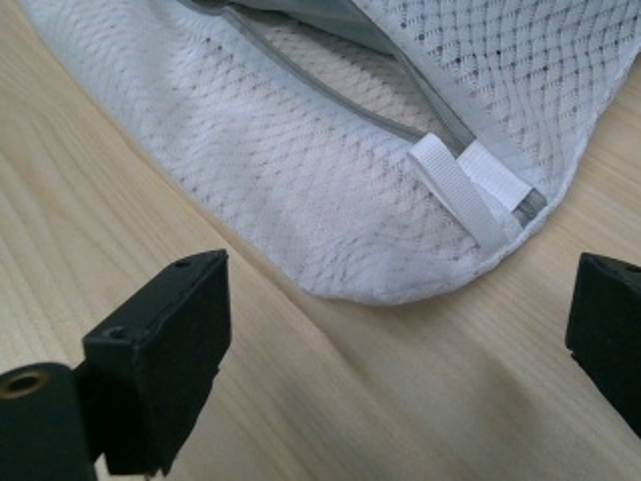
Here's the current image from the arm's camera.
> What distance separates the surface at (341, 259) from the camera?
5.1 inches.
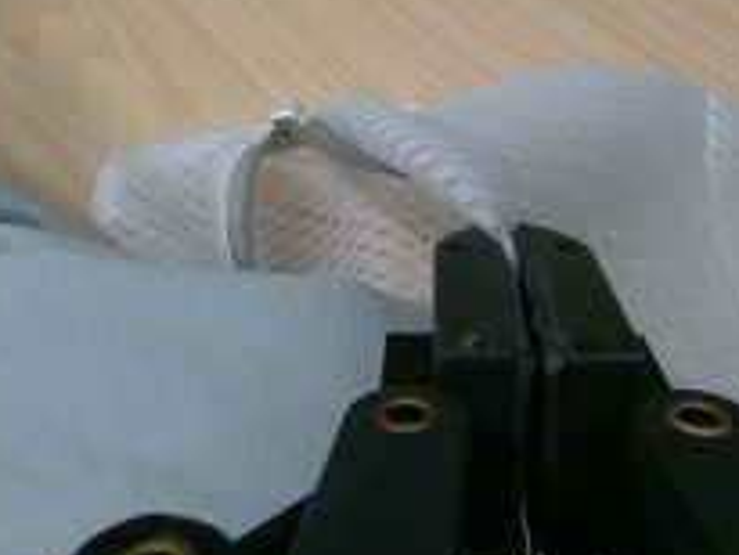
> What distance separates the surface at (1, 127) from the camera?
10.8 inches.
